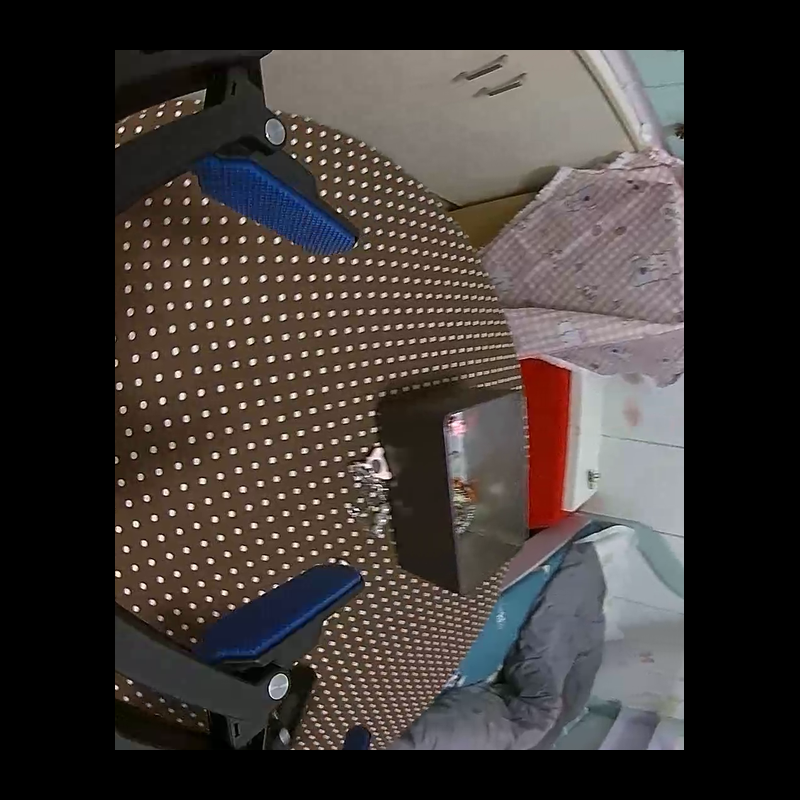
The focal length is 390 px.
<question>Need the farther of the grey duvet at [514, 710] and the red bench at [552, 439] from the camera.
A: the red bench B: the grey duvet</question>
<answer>A</answer>
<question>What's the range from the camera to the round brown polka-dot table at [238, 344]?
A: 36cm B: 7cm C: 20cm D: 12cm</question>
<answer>C</answer>
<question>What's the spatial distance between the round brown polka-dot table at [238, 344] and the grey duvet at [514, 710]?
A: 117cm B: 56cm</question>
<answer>A</answer>
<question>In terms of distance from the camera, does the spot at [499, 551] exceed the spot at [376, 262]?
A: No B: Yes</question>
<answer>B</answer>
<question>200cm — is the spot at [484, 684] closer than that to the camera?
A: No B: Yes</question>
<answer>B</answer>
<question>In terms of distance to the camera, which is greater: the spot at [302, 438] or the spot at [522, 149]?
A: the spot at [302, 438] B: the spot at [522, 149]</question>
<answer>B</answer>
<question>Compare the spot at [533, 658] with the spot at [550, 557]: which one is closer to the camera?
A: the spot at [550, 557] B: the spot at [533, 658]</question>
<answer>B</answer>
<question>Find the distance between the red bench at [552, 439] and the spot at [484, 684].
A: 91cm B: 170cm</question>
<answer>A</answer>
